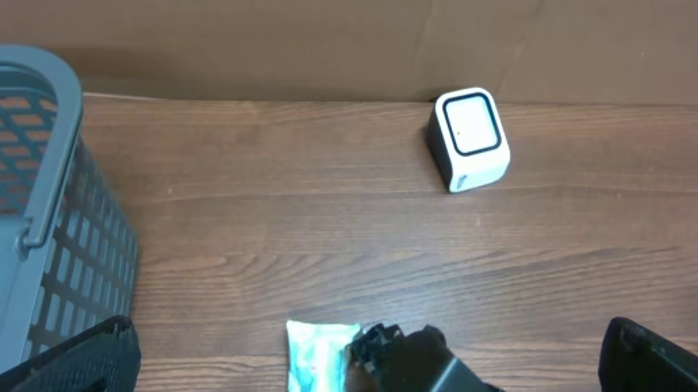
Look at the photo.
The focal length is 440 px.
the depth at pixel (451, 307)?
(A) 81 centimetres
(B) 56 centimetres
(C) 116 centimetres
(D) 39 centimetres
(B)
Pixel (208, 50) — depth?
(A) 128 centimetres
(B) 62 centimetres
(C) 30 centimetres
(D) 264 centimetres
(B)
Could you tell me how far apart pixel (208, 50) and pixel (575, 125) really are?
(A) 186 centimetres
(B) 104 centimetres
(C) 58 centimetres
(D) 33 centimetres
(C)
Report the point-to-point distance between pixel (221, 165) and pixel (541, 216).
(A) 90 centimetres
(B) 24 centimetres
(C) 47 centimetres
(C)
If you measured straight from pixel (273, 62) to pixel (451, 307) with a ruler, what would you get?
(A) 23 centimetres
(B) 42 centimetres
(B)
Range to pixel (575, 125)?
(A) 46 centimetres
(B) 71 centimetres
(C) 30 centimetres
(B)
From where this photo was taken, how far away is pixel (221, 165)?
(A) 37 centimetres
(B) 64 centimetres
(B)
